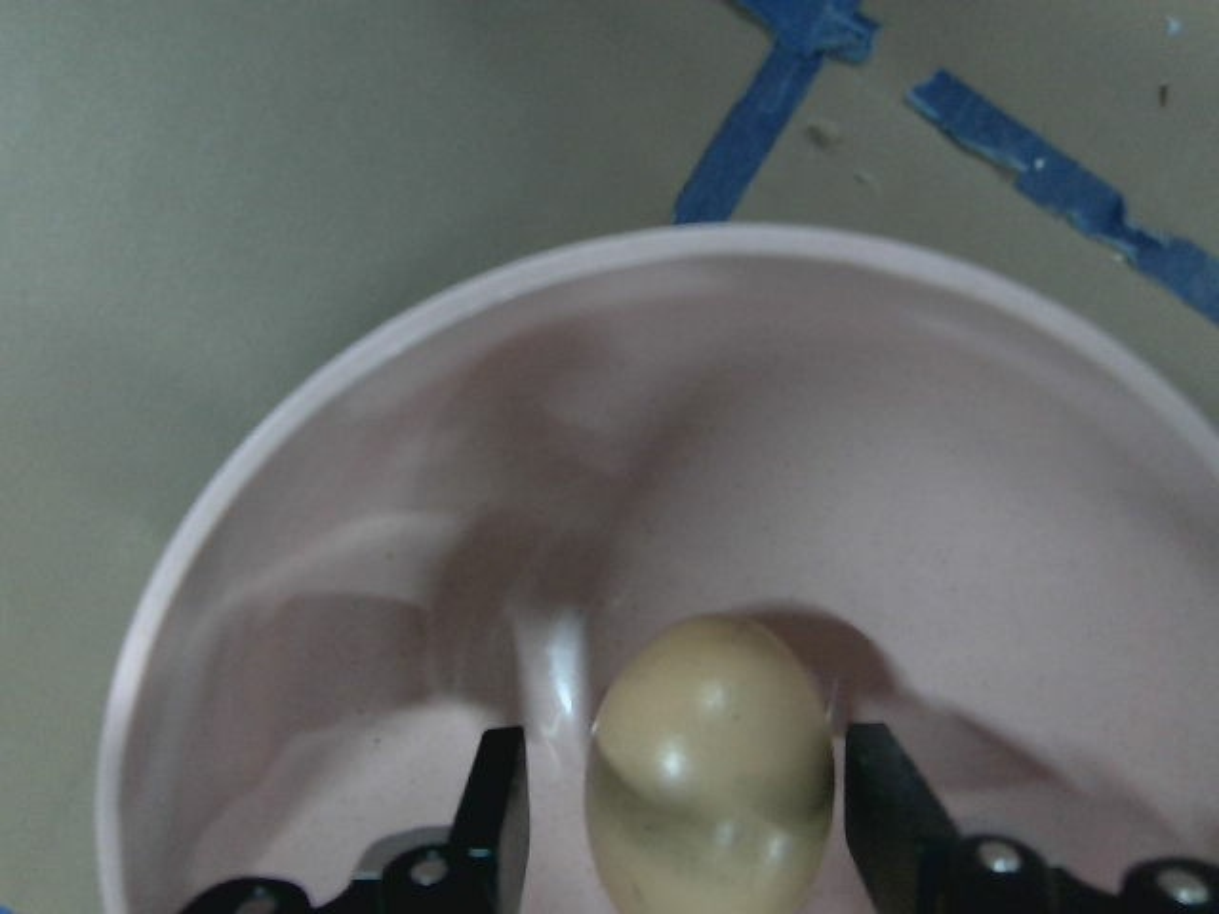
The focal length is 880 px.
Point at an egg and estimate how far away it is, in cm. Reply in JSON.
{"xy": [709, 785], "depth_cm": 14.3}
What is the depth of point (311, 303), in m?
0.160
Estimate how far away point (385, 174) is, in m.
0.156
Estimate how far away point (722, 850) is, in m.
0.142
